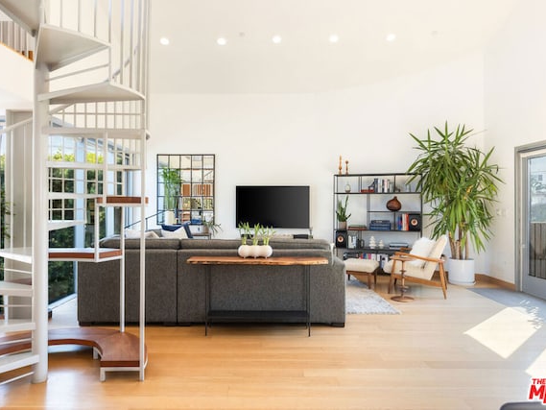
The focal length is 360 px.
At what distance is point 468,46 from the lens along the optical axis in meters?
5.90

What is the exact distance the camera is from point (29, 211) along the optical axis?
3.71 meters

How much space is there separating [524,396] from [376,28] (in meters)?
5.01

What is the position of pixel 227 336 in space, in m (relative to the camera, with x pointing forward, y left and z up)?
(3.28, 0.41, -1.20)

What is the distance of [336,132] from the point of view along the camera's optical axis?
6.73m

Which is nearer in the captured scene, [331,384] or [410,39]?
[331,384]

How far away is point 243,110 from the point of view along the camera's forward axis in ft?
22.6

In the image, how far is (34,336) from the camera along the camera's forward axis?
2442mm

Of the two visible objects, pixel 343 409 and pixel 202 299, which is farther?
pixel 202 299

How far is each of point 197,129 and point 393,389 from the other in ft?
18.8

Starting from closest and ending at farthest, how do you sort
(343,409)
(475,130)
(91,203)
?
(343,409), (91,203), (475,130)

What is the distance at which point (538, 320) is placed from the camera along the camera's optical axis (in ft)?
12.6

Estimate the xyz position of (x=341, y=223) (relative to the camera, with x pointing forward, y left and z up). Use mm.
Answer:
(6468, -1218, -327)

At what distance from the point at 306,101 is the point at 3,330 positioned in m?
5.82

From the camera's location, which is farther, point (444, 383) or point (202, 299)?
point (202, 299)

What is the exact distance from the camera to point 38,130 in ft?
8.12

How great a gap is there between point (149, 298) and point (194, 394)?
150cm

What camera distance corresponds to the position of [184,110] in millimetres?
6908

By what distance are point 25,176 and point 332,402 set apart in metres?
3.63

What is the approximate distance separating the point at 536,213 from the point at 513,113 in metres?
1.48

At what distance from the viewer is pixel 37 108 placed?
8.16ft

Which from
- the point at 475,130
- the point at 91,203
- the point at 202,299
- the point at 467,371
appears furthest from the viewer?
the point at 475,130

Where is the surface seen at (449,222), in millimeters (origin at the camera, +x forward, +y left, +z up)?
(5462, -2655, -260)
